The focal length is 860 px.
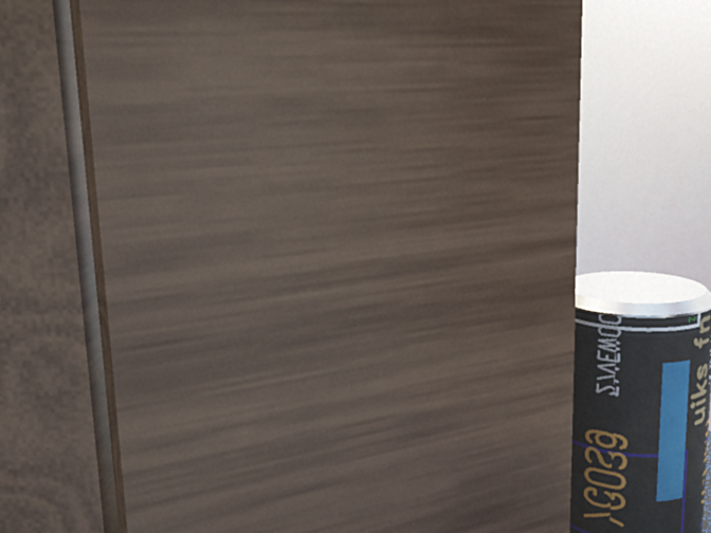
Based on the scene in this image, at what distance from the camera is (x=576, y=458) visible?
37.0cm

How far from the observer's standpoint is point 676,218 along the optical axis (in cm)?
90.7

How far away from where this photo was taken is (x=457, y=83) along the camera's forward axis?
261mm

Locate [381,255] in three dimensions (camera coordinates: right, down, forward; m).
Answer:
(0.008, -0.003, 0.260)

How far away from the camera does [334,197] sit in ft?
0.817

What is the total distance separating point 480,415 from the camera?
28.8 cm

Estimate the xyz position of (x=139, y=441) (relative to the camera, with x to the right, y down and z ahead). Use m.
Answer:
(-0.060, 0.048, 0.235)

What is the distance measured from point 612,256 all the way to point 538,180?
2.607 feet

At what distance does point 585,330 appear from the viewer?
14.00 inches

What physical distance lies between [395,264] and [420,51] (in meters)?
0.064

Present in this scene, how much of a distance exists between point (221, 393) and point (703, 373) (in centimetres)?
21.2

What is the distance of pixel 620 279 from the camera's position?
38.6cm

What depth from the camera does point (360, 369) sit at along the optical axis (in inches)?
10.36

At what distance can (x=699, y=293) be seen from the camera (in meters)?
0.358

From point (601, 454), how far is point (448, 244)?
14.4 cm

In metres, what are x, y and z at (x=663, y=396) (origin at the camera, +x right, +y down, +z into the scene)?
(0.124, 0.052, 0.349)
